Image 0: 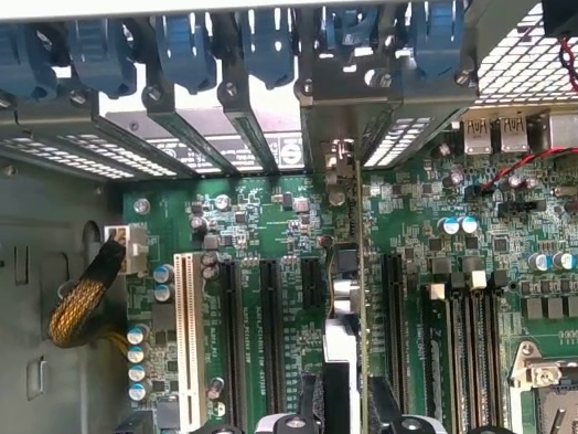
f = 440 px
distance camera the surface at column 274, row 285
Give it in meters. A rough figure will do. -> About 0.22 meters.
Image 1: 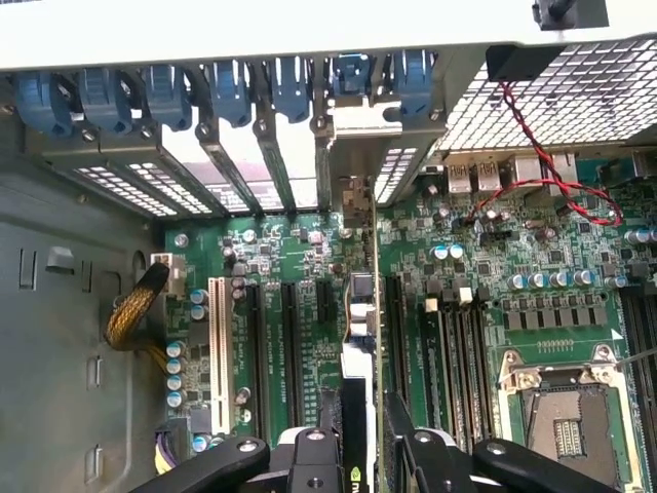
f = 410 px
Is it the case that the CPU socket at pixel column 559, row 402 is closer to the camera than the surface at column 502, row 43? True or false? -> False.
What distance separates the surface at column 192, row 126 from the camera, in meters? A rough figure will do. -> I'd estimate 0.14 meters.
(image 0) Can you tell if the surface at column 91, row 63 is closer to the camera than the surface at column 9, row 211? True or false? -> True.
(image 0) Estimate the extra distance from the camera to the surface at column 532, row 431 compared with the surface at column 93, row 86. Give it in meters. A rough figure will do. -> Depth difference is 0.10 meters.
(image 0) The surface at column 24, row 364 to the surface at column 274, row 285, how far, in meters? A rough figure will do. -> The distance is about 0.11 meters.
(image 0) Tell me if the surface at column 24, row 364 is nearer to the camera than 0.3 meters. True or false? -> True.
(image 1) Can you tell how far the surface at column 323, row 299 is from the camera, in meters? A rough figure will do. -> Somewhere near 0.23 meters.
